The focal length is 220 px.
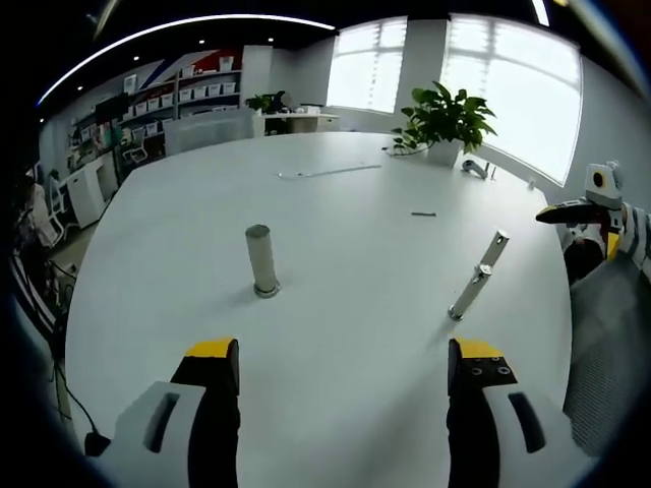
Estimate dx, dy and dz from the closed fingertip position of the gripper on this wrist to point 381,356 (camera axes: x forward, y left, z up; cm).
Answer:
(3.7, -2.9, -2.6)

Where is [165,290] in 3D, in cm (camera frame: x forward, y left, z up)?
(16.8, 18.2, -4.3)

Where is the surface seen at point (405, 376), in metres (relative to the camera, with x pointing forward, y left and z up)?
(0.139, -0.050, -0.097)

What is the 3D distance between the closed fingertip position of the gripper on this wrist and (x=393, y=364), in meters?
0.058

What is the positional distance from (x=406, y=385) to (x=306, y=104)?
433.5 cm

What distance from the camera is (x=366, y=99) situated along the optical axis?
2.870 m

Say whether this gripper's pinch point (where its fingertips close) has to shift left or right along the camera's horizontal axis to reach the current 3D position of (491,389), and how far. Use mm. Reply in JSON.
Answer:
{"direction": "right", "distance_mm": 57}

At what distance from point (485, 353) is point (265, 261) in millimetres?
166

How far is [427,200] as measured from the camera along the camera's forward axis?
0.414 metres

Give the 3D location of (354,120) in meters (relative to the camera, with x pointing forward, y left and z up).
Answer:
(3.123, -0.240, 2.125)

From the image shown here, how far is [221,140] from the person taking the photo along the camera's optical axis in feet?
2.506

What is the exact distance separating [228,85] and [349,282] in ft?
17.077

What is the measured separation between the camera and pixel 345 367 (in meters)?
0.143

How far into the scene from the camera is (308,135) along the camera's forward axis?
92.0cm

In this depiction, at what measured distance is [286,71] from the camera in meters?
3.736

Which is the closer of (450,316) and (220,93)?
(450,316)

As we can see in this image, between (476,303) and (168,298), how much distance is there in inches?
12.91

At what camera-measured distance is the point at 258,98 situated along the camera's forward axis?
2397 mm

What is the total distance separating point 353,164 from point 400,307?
1.517 feet

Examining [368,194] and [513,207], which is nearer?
[368,194]

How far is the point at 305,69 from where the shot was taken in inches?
137.49

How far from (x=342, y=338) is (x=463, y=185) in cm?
62.3

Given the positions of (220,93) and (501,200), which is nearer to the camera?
(501,200)

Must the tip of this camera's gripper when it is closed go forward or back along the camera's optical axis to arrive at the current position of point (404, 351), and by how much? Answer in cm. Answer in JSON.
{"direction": "forward", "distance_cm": 4.2}

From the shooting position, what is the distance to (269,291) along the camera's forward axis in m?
0.189

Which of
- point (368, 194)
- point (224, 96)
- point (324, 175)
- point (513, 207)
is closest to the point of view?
point (368, 194)

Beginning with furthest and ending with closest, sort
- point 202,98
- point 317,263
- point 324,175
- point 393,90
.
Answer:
point 202,98 → point 393,90 → point 324,175 → point 317,263
